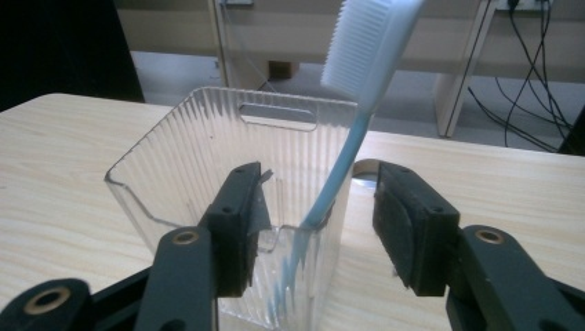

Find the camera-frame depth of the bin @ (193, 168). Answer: About 0.20m
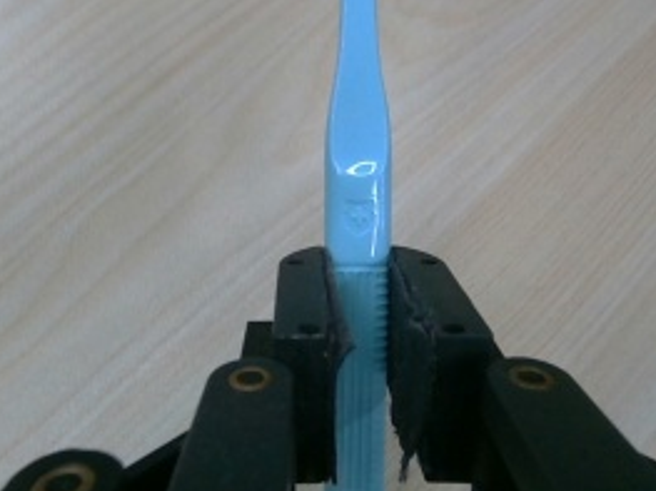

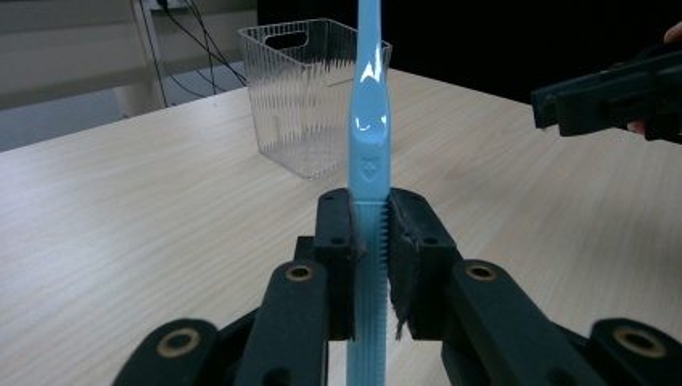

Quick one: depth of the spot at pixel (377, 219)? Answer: About 0.09m
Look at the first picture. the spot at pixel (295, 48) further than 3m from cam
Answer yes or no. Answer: No
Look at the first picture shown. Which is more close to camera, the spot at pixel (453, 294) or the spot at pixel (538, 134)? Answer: The spot at pixel (453, 294)
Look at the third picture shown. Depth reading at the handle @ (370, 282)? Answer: About 0.09m
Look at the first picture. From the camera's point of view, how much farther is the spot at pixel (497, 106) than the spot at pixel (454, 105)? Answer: About 0.29m
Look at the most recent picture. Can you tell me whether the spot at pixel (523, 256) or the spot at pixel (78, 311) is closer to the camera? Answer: The spot at pixel (78, 311)
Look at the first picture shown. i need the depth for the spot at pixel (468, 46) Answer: About 1.25m
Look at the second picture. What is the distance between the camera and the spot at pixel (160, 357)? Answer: About 0.15m
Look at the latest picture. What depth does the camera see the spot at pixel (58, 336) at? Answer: About 0.19m
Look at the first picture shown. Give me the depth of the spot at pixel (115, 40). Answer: About 1.10m
